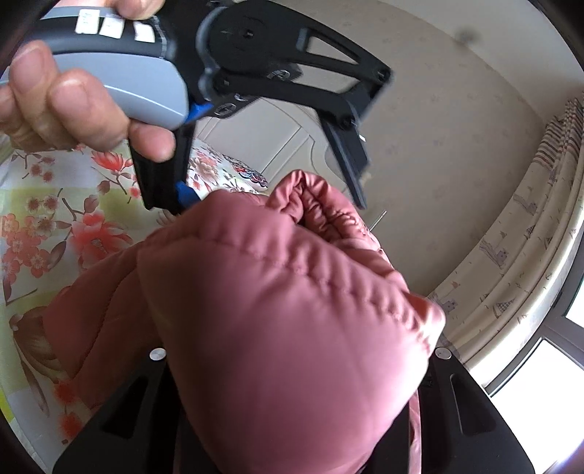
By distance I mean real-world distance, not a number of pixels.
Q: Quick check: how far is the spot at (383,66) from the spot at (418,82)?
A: 158.0 centimeters
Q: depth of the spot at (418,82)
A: 102.9 centimeters
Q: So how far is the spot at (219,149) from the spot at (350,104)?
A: 147.5 centimeters
